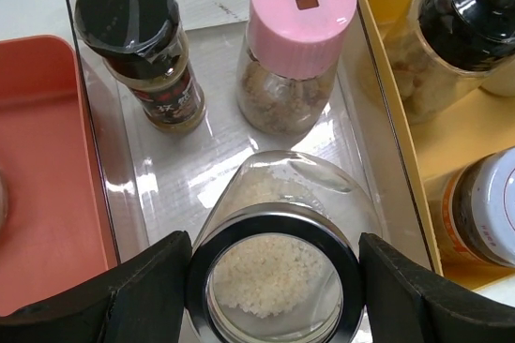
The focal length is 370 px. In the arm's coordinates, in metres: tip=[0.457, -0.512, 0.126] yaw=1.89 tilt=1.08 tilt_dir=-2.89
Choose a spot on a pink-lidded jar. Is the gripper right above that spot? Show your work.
Pink-lidded jar: at (295, 45)
Spot straight below the gripper: (278, 240)
Offset right in the image ≈ 0.006 m
Offset up in the image ≈ 0.079 m
Image right, in the arm's axes = (cos(yaw), sin(yaw)) = (cos(1.89), sin(1.89)) = (-0.314, 0.949)
Image up, in the arm's axes = (-sin(yaw), cos(yaw)) = (-0.949, -0.314)
Move = offset right × image right + offset up × image up = 0.006 × (-0.314, 0.949) + 0.079 × (-0.949, -0.314) = (-0.077, -0.019) m
Goal = tip + move = (0.457, -0.512) + (-0.077, -0.019) = (0.380, -0.531) m
Distance to move = √((-0.077)² + (-0.019)²) = 0.079 m
Lined up (within 0.02 m)? 0.079 ≥ 0.02, so no
